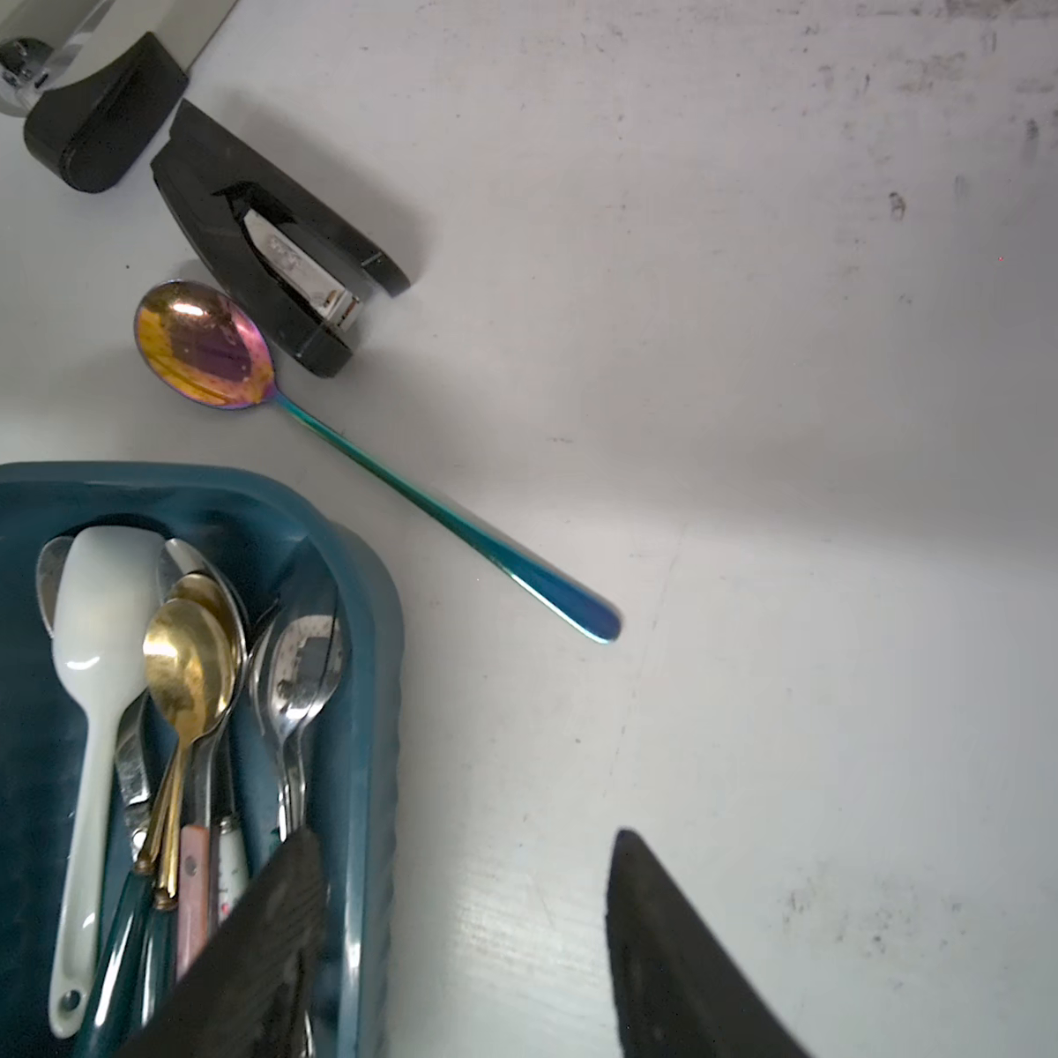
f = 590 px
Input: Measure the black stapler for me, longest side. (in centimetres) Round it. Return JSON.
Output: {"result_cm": 9}
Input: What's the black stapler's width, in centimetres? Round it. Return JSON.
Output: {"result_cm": 4}
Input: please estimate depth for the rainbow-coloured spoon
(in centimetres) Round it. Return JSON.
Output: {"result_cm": 22}
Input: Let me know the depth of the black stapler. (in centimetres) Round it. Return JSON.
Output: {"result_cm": 21}
